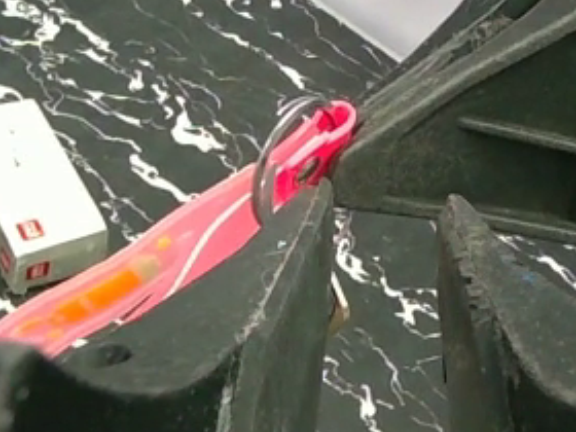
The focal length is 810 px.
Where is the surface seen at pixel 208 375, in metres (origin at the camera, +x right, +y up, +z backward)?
(-0.006, -0.013, -0.071)

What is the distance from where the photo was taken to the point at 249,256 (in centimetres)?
11.4

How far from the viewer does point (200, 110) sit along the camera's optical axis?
0.621m

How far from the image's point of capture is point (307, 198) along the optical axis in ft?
0.471

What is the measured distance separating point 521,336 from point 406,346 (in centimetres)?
46.8

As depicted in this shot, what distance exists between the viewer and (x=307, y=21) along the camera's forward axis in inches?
29.30

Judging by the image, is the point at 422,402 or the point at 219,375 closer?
the point at 219,375

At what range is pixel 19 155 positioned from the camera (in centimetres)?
49.5

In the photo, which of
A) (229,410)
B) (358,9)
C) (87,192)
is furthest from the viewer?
(358,9)

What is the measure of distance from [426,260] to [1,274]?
28.7 cm

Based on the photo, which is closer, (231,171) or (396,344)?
(396,344)

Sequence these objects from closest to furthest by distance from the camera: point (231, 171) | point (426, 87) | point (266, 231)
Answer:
point (266, 231) → point (426, 87) → point (231, 171)

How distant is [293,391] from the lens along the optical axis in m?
0.105

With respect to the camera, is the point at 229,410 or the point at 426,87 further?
the point at 426,87

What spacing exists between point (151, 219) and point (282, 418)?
0.454 metres

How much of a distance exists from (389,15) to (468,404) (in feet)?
2.365

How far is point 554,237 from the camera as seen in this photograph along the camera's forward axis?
194mm

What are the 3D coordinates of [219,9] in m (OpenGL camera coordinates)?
(-0.061, 0.183, -0.711)

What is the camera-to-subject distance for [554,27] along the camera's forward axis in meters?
0.180

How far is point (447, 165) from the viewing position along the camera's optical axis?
7.29 inches

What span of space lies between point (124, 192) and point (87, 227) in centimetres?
7.4

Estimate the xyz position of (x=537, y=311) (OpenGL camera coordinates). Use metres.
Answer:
(0.028, -0.011, -0.090)

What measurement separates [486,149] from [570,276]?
0.490m
